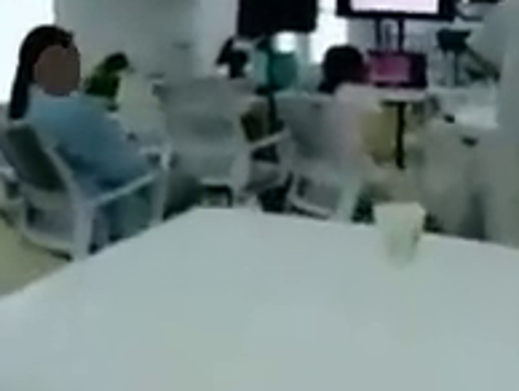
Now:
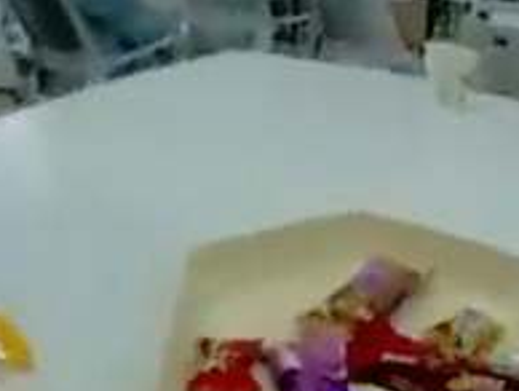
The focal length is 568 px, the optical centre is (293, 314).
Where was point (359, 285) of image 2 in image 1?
out of view
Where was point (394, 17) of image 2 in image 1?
[361, 133]
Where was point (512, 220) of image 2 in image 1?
out of view
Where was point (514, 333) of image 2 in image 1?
out of view
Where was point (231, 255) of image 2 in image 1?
out of view
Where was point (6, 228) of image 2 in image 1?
out of view
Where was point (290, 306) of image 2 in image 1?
out of view
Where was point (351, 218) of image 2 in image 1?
out of view
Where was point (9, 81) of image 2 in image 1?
out of view
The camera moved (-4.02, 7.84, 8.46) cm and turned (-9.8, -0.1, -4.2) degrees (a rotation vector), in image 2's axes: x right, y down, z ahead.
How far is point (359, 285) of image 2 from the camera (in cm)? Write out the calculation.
In image 1: out of view, so can't triangulate
Estimated depth ≈ 29.5 cm
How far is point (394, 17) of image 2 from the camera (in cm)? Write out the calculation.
In image 1: (361, 133)
Lens distortion: too large to triangulate
Estimated depth ≈ 200.0 cm
